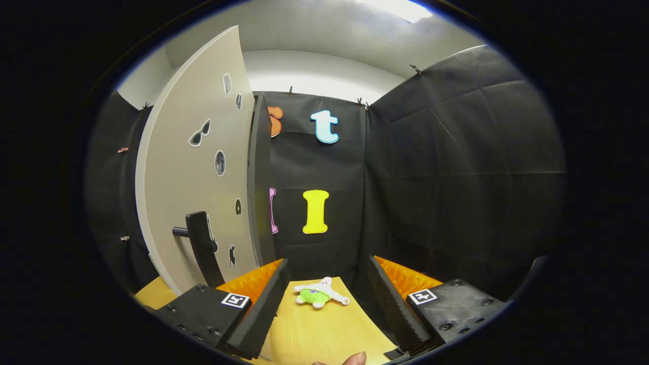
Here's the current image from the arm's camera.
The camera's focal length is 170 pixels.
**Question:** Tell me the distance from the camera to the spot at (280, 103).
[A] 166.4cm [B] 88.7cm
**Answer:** [B] 88.7cm

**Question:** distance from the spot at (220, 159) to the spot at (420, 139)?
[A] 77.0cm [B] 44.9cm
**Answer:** [A] 77.0cm

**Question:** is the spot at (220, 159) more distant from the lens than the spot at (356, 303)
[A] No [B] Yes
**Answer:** [A] No

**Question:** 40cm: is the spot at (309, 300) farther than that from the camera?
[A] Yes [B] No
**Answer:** [A] Yes

